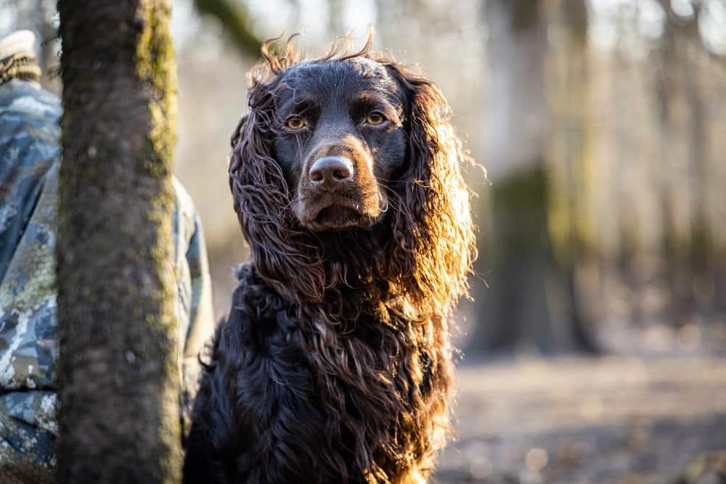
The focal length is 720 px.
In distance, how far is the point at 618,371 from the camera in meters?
10.5

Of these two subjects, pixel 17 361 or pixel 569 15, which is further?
pixel 569 15

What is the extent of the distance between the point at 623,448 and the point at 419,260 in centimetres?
391

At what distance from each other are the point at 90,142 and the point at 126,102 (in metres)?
0.19

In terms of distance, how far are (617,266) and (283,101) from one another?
32184 mm

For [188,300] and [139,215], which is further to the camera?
[188,300]

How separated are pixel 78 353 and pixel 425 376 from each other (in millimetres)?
1568

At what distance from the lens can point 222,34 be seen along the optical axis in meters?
10.0

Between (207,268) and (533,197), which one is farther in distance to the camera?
(533,197)

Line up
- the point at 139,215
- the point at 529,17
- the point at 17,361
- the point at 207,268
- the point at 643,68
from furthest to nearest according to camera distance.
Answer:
the point at 643,68 → the point at 529,17 → the point at 207,268 → the point at 17,361 → the point at 139,215

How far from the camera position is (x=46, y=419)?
123 inches

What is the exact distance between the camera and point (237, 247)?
22453mm

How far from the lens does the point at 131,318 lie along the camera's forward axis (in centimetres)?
250

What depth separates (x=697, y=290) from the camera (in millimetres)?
20766

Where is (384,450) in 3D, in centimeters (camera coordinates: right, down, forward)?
(9, 92, 314)

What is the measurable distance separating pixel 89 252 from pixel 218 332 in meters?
1.20

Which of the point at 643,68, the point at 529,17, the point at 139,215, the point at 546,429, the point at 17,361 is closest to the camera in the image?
the point at 139,215

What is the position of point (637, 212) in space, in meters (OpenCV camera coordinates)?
(13.41, -1.42, 34.97)

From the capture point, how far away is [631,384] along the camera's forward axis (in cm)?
932

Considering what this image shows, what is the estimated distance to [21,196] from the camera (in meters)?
3.43

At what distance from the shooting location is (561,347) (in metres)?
11.7

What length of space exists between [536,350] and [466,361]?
3.77 ft

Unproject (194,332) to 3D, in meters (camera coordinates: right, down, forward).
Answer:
(-0.91, 0.49, 3.86)
